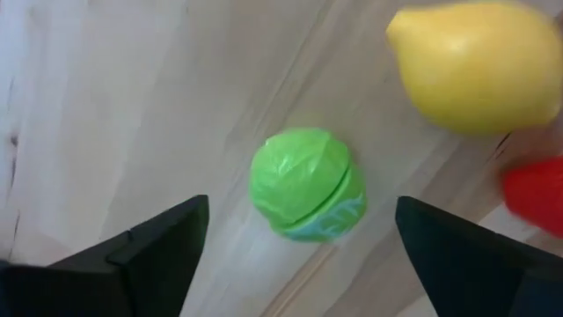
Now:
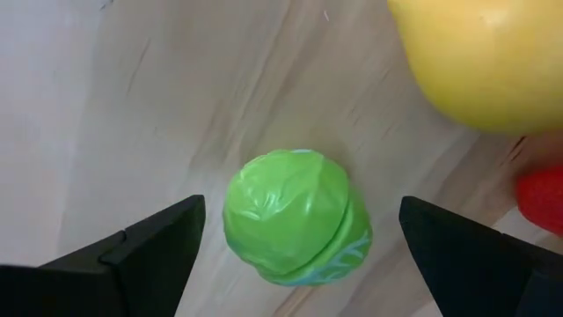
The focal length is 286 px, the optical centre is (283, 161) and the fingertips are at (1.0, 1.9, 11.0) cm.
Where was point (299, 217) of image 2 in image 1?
[306, 174]
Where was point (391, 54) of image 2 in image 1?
[389, 64]
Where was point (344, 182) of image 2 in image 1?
[345, 153]
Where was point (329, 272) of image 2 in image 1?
[329, 224]
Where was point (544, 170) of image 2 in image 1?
[524, 167]
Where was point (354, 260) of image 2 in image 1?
[350, 217]
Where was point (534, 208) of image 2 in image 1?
[519, 203]
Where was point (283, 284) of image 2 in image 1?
[291, 236]
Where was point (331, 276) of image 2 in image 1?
[330, 228]
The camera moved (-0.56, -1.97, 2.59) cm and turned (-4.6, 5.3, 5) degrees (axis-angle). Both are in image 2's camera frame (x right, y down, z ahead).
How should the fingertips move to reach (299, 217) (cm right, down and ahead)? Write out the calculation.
In image 1: (306, 174)
Lens distortion: small
With the camera's turn undone = (306, 174) rotated by (4.6, -5.3, -5) degrees = (280, 150)
Shift in y = 150 − 217 = -67 px
Pixels from centre = 150 − 161 = -11 px
Depth = (focal length × move down − pixels from centre × move ahead) ÷ shift = (286 × (-1.97) − (-11) × 2.59) ÷ (-67) = (-563.42 − (-28.49)) ÷ (-67) = -534.93 ÷ (-67) = 8.0 cm
Right of the camera = (x − centre x) × depth ÷ focal length = (299 − 283) × 8.0 ÷ 286 = 0.4 cm
Down from the camera = (y − centre y) × depth ÷ focal length = (217 − 161) × 8.0 ÷ 286 = 1.6 cm
Offset = (right, down, depth) − fingertips = (0.4, 1.6, 8.0) − (1.0, 1.9, 11.0) = (-0.6, -0.3, -3.0) cm
If I closed now, would that point be between the fingertips? maybe
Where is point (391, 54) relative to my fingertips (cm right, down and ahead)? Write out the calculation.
In image 1: (389, 64)
Lens distortion: small
With the camera's turn undone = (389, 64) rotated by (4.6, -5.3, -5) degrees = (353, 33)
Shift in x = 353 − 391 = -38 px
Pixels from centre = 353 − 283 = 70 px
Depth = (focal length × move right − pixels from centre × move ahead) ÷ shift = (286 × (-0.56) − 70 × 2.59) ÷ (-38) = (-160.16 − 181.3) ÷ (-38) = -341.46 ÷ (-38) = 9.0 cm
Right of the camera = (x − centre x) × depth ÷ focal length = (391 − 283) × 9.0 ÷ 286 = 3.4 cm
Down from the camera = (y − centre y) × depth ÷ focal length = (54 − 161) × 9.0 ÷ 286 = -3.4 cm
Offset = (right, down, depth) − fingertips = (3.4, -3.4, 9.0) − (1.0, 1.9, 11.0) = (2.4, -5.3, -2.0) cm
If I closed now, would that point be between the fingertips? no
